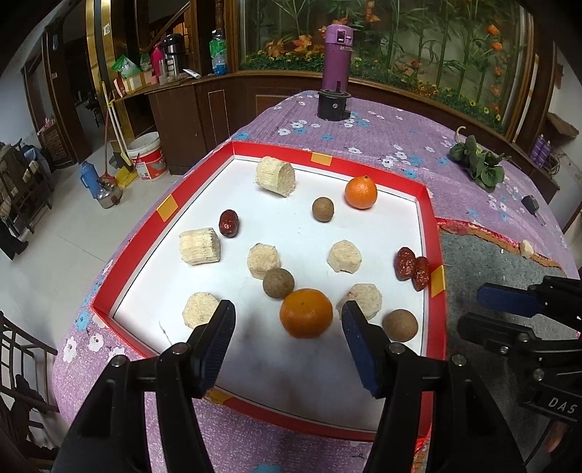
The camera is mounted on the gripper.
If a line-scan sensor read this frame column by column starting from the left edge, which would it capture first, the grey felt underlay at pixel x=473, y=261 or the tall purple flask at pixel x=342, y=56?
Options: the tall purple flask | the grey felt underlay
the tall purple flask

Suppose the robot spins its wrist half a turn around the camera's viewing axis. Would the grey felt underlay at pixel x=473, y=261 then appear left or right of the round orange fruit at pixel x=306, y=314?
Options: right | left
left

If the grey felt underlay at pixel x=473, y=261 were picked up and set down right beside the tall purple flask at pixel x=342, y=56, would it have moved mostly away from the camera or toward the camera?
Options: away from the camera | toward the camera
away from the camera

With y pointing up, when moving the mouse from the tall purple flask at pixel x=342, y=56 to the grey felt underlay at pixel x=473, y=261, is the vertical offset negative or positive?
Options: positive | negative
negative

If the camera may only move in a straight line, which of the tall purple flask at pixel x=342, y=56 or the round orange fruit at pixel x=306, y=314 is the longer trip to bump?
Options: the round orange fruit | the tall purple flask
the tall purple flask

